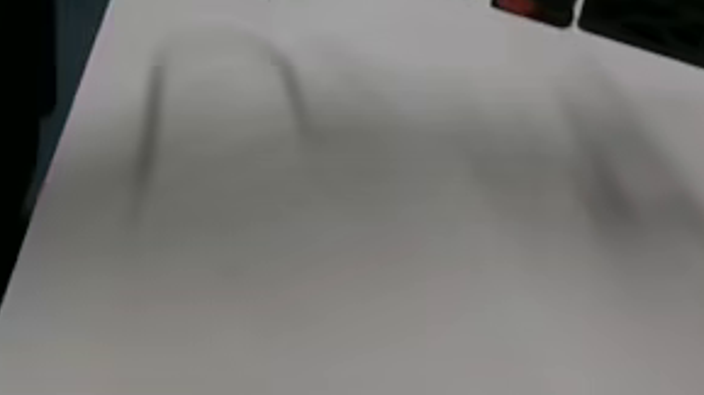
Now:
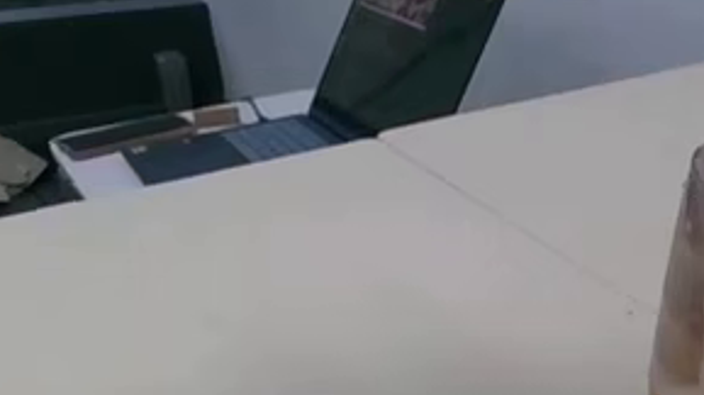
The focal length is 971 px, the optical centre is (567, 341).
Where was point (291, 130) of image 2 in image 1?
out of view
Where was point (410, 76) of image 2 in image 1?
out of view
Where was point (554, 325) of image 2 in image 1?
out of view
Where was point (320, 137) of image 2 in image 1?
out of view
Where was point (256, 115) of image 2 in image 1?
out of view
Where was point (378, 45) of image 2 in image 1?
out of view
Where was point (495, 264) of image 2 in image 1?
out of view
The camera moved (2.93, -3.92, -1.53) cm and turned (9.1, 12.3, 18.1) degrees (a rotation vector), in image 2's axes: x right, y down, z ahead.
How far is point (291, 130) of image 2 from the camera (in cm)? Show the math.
Same point in image 1: out of view, so can't triangulate
Depth ≈ 109.9 cm
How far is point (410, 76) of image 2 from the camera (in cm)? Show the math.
Same point in image 1: out of view, so can't triangulate
Depth ≈ 100.9 cm
